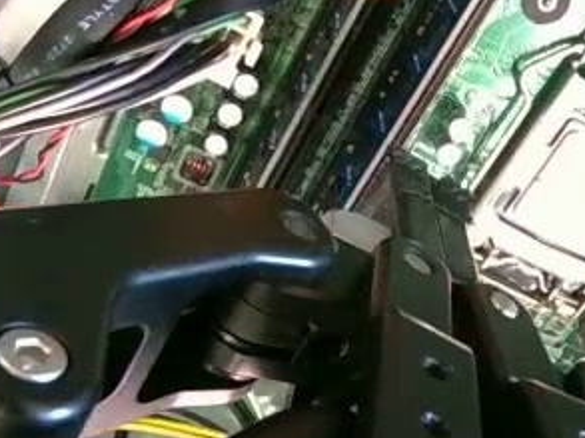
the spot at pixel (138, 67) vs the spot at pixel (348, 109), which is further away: spot at pixel (348, 109)
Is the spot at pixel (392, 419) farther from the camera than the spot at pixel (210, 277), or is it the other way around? spot at pixel (210, 277)
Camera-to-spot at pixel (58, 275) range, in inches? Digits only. 3.3
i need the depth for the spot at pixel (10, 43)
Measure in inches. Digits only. 8.7
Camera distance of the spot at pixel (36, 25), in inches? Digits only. 8.6
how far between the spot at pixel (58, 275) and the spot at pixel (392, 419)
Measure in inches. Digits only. 1.5
